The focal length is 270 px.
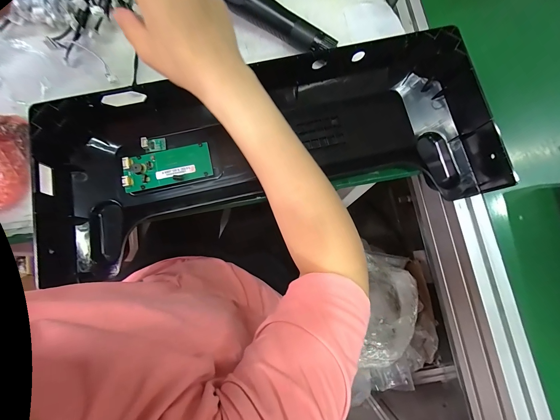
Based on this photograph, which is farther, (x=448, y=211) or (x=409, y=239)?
(x=409, y=239)

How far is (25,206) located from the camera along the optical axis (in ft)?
1.098

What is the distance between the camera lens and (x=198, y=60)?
215 mm

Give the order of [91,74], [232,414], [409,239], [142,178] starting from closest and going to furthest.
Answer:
[232,414]
[142,178]
[91,74]
[409,239]

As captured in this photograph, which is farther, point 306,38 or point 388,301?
point 388,301

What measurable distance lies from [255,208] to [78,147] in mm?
317

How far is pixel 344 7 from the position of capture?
1.283ft

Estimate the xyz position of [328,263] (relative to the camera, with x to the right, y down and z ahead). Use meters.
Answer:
(0.047, 0.053, 0.261)

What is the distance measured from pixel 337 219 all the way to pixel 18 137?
416mm

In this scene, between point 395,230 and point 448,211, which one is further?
point 395,230

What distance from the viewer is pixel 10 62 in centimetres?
38.2

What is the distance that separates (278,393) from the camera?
0.165 m

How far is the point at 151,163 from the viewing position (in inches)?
13.34

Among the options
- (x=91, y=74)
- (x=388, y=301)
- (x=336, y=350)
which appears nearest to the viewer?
(x=336, y=350)

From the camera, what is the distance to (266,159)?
24.8 cm

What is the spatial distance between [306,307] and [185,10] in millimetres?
245

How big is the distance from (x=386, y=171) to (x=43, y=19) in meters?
0.525

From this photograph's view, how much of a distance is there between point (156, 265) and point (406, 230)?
0.903 m

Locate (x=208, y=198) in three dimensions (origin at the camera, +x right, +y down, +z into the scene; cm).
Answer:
(-9.5, -1.5, 35.1)

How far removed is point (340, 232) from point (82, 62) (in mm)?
422

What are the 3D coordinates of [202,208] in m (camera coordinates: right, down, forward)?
(-0.102, -0.002, 0.351)

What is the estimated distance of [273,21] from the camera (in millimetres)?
362

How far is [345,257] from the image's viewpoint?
0.256 metres
